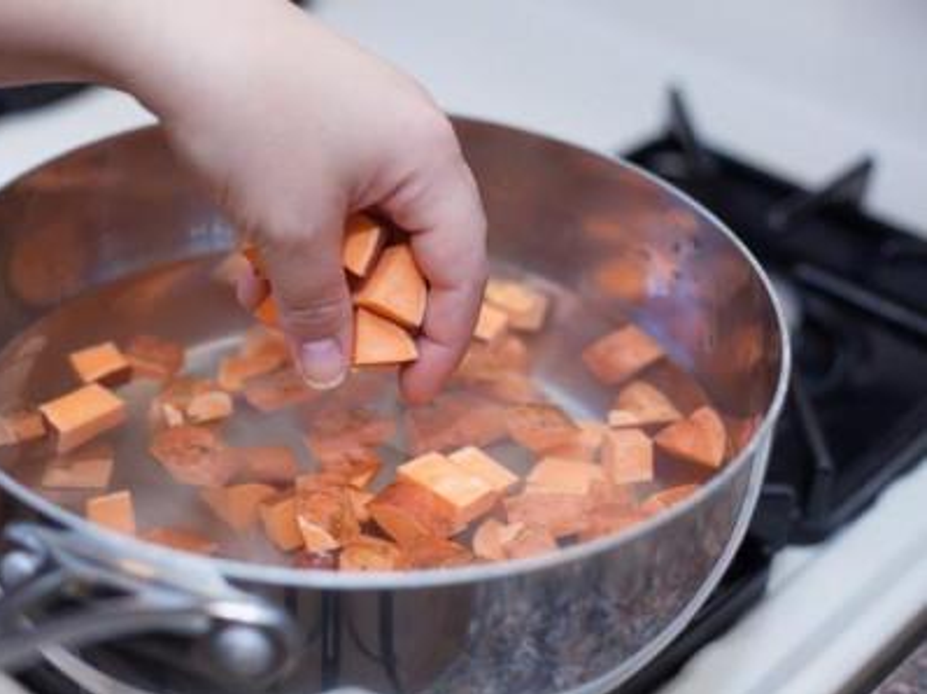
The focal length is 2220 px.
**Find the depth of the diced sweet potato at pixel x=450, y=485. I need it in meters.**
It's 0.648 meters away.

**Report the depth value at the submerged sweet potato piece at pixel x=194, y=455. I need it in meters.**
Depth: 0.683 meters.

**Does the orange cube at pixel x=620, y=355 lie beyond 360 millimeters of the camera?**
yep

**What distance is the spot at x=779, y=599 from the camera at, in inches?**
Its depth is about 27.0 inches.

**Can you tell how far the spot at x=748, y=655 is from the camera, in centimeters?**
Roughly 66.6 centimeters.

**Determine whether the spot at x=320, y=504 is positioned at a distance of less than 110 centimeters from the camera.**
yep

